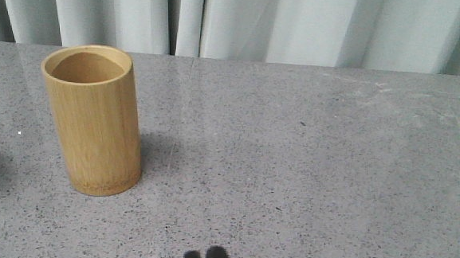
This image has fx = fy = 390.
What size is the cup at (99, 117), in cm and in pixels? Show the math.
Physical span ≈ 14.7 cm
Opposite edges: (82, 46), (118, 192)
Span in pixels = √((118 - 82)² + (192 - 46)²) = 150 px
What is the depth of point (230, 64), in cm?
66.1
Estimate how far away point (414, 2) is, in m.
0.627
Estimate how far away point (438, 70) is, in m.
0.677
